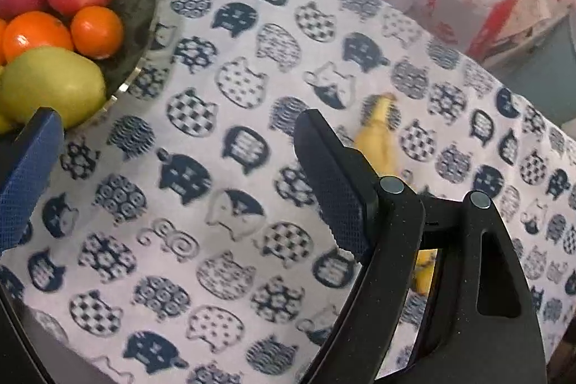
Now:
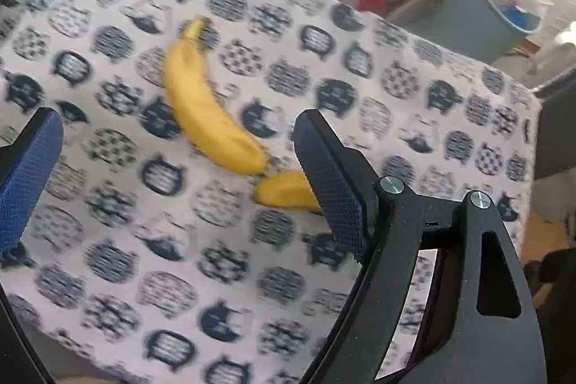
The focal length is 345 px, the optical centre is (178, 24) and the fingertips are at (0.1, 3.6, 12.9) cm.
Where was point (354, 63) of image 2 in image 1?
[506, 150]
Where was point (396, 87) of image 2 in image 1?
[529, 174]
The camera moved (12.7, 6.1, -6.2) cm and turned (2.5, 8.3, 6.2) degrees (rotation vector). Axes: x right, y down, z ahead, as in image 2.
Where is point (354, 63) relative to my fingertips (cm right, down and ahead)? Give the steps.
Match in image 1: (506, 150)
Lens distortion: too large to triangulate
Estimated depth ≈ 30.2 cm
Right of the camera ≈ 17.1 cm
Down from the camera ≈ 3.8 cm
Offset = (right, down, depth) - fingertips = (17.1, 3.8, 30.2) - (0.1, 3.6, 12.9) = (17.0, 0.2, 17.3) cm
Between the fingers? no
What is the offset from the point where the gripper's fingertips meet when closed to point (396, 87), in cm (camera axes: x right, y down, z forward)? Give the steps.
Match in image 1: (529, 174)
Lens distortion: too large to triangulate
Estimated depth ≈ 28.8 cm
Right of the camera ≈ 21.6 cm
Down from the camera ≈ 6.3 cm
Offset = (right, down, depth) - fingertips = (21.6, 6.3, 28.8) - (0.1, 3.6, 12.9) = (21.5, 2.7, 15.9) cm
Between the fingers? no
